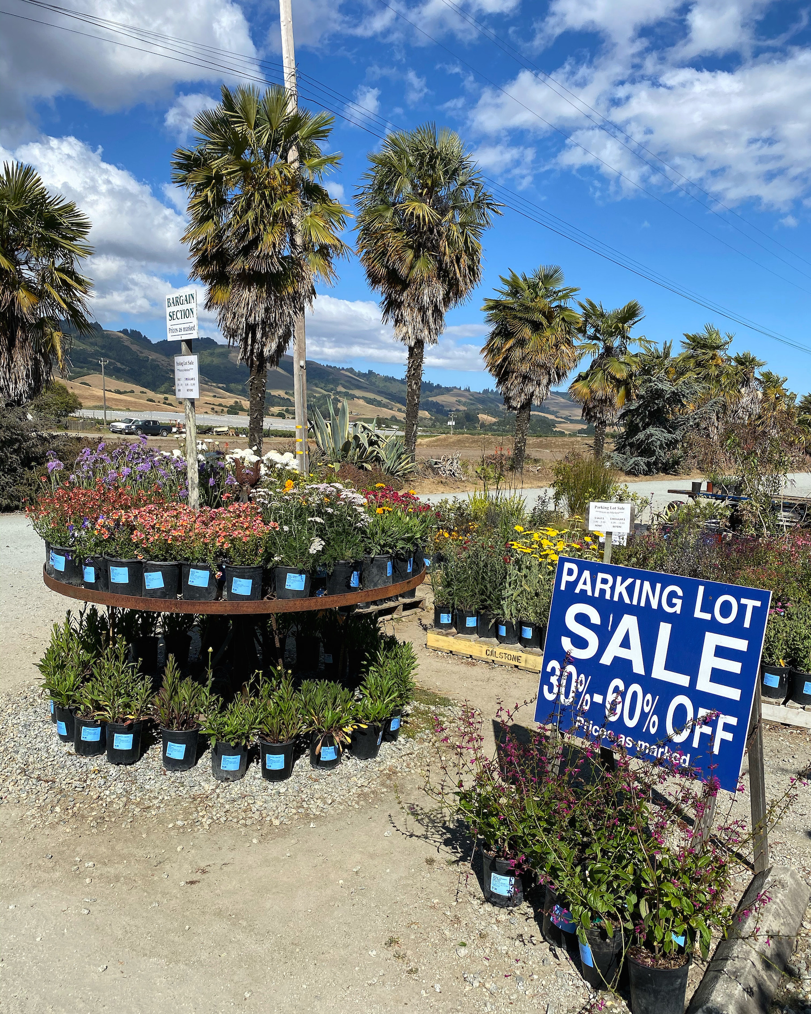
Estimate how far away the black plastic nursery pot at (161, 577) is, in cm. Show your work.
Edge pixels: (161, 561), (161, 598)
Physical size ~ 18.8 cm
Size in the image = 598 - 561 = 37 px
Focal length ~ 650 px
Distance = focal length * physical size / size in the image = 650 * 18.8 / 37 = 330.3 cm
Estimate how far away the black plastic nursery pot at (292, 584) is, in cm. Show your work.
Edge pixels: (275, 582), (310, 582)
Physical size ~ 19.0 cm
Size in the image = 310 - 275 = 35 px
Distance = focal length * physical size / size in the image = 650 * 19.0 / 35 = 352.9 cm
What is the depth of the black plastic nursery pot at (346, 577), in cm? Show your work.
Edge pixels: (327, 577), (360, 577)
Physical size ~ 18.4 cm
Size in the image = 360 - 327 = 33 px
Distance = focal length * physical size / size in the image = 650 * 18.4 / 33 = 362.4 cm
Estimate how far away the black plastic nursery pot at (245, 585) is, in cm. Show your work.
Edge pixels: (225, 582), (261, 582)
Physical size ~ 18.9 cm
Size in the image = 261 - 225 = 36 px
Distance = focal length * physical size / size in the image = 650 * 18.9 / 36 = 341.2 cm
